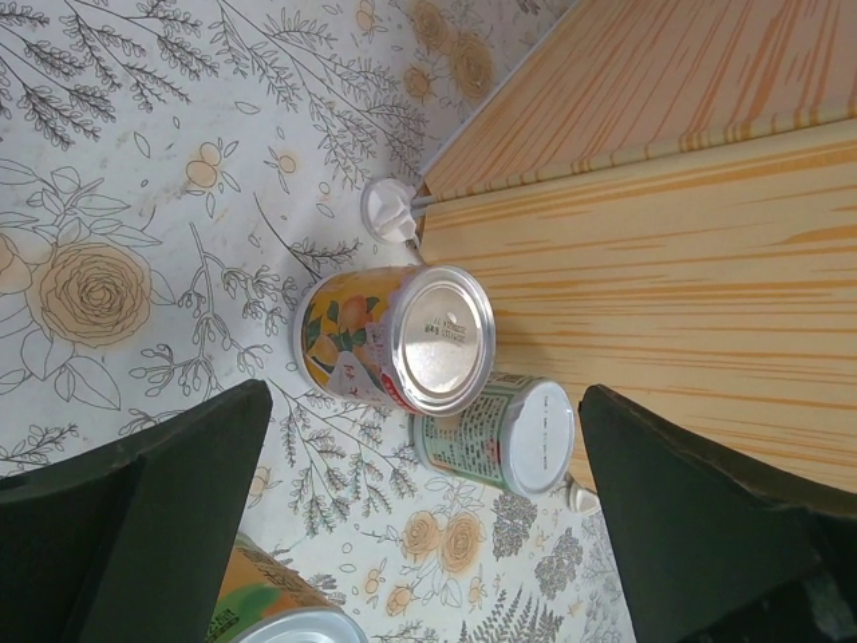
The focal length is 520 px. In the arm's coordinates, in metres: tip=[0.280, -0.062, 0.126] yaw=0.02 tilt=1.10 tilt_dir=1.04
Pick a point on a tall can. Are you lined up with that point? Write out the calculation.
Tall can: pixel (265, 603)
Going straight down, the gripper lands at: (233, 368)
Gap right in the image ≈ -0.028 m, ignoring height (the point only appears right of the landing spot because of the viewpoint)
Gap up in the image ≈ -0.065 m
Image right, in the arm's axes = (cos(yaw), sin(yaw)) = (cos(0.02), sin(0.02)) = (1.000, 0.020)
Image up, in the arm's axes = (-sin(yaw), cos(yaw)) = (-0.020, 1.000)
Move = gap right · image right + gap up · image up = -0.028 · (1.000, 0.020) + (-0.065) · (-0.020, 1.000) = (-0.027, -0.066) m
Target = tip + move = (0.280, -0.062) + (-0.027, -0.066) = (0.253, -0.128) m
Distance to move = √((-0.027)² + (-0.066)²) = 0.071 m
Lined up (within 0.02 m)? 0.071 ≥ 0.02, so no
